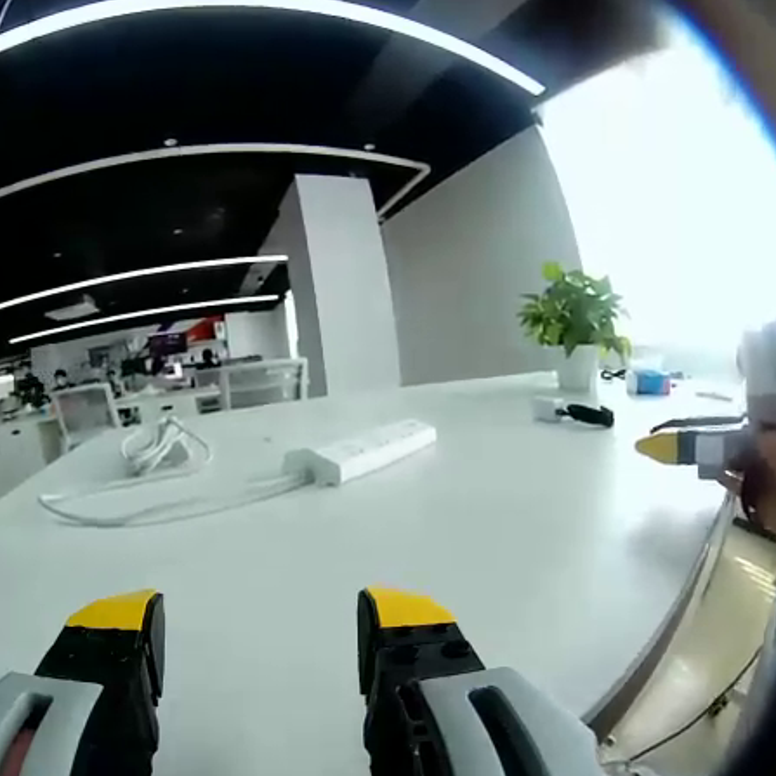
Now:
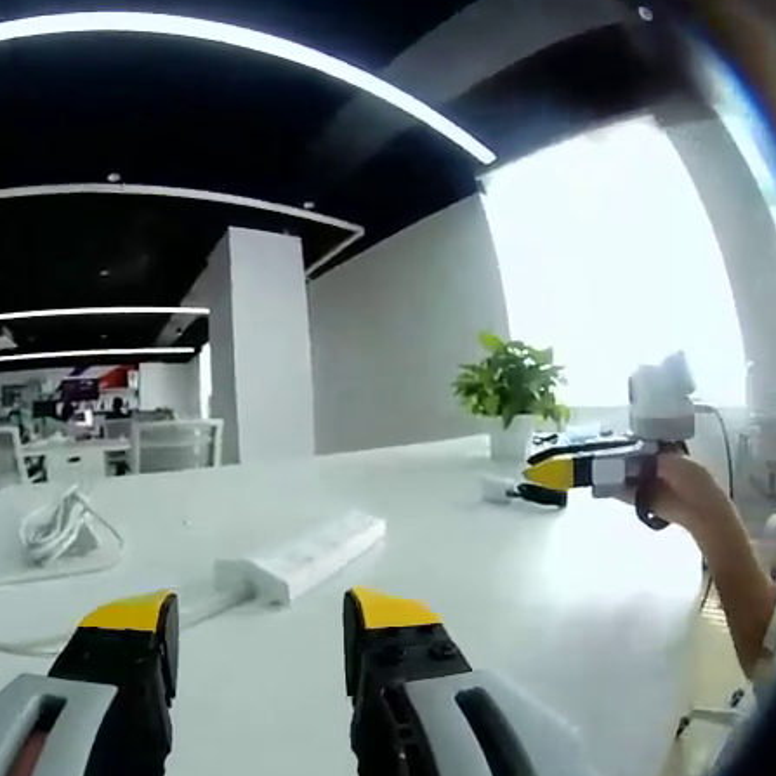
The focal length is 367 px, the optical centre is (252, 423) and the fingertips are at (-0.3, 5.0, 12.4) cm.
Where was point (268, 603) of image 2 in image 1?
[323, 484]
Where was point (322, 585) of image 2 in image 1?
[370, 474]
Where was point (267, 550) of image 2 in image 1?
[325, 443]
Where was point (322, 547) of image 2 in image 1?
[374, 444]
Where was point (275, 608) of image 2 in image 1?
[329, 488]
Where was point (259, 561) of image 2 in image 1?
[318, 450]
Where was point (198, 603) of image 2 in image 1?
[267, 482]
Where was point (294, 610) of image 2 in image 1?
[344, 491]
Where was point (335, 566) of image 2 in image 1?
[384, 461]
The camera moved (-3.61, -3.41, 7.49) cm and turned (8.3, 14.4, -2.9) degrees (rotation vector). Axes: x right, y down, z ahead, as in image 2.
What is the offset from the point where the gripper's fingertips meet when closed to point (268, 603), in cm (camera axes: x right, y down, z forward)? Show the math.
Match in image 1: (323, 484)
Lens distortion: too large to triangulate
Depth ≈ 28.4 cm
Right of the camera ≈ 1.4 cm
Down from the camera ≈ 15.2 cm
Offset = (right, down, depth) - fingertips = (1.4, 15.2, 28.4) - (-0.3, 5.0, 12.4) = (1.7, 10.2, 16.0) cm
Between the fingers? no
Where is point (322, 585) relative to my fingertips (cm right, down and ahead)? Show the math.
Match in image 1: (370, 474)
Lens distortion: too large to triangulate
Depth ≈ 30.6 cm
Right of the camera ≈ 6.4 cm
Down from the camera ≈ 14.8 cm
Offset = (right, down, depth) - fingertips = (6.4, 14.8, 30.6) - (-0.3, 5.0, 12.4) = (6.7, 9.8, 18.2) cm
Between the fingers? no
